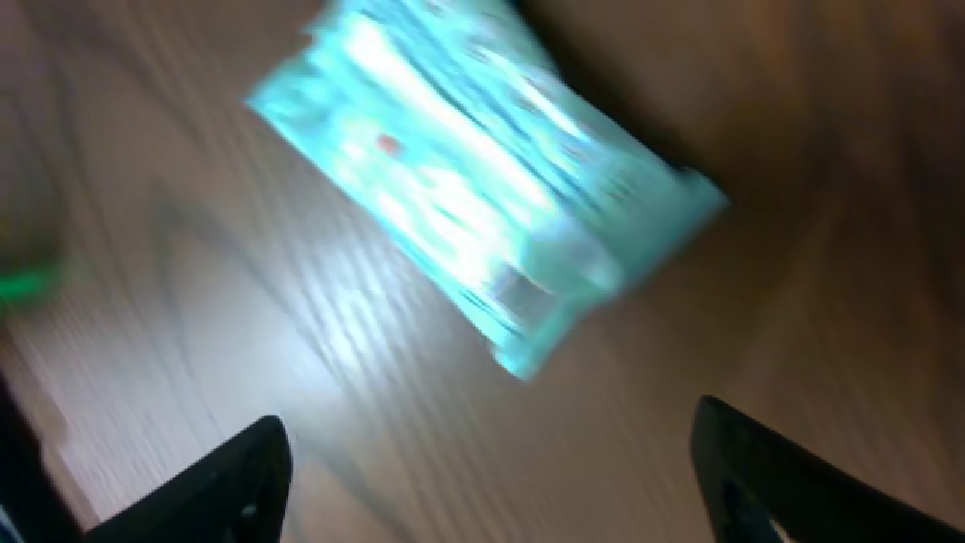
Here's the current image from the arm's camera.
- How far is it, along the gripper's heading, from the fingertips to the packet seen at (x=475, y=195)?
- Still 6.7 centimeters.
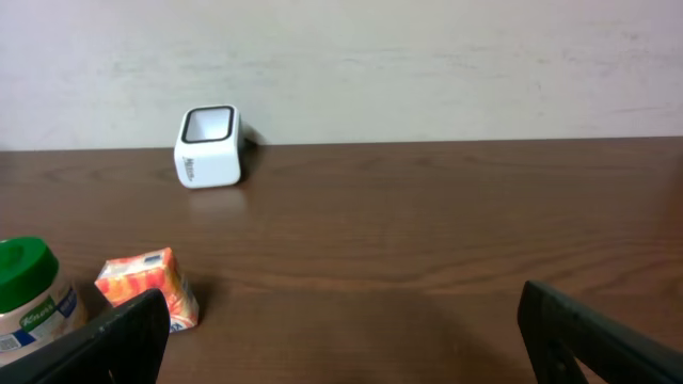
- How far is it, along the gripper's heading, from the fingertips to the scanner seen at (x=208, y=146)?
- Still 37.4 centimeters.
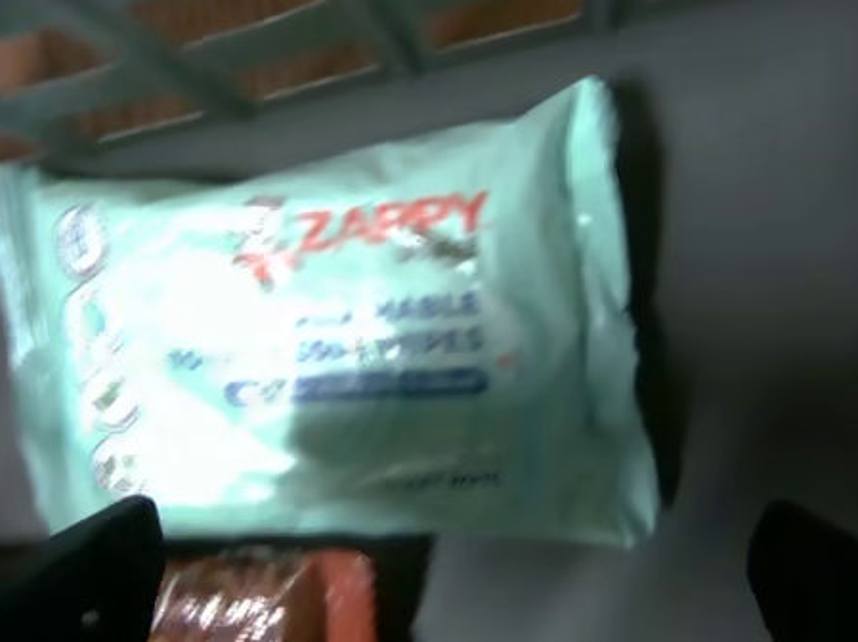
- How far is it, along the gripper's heading, from the fingertips to the pale green wipes packet seen at (x=321, y=323)?
- Still 2.7 centimeters.
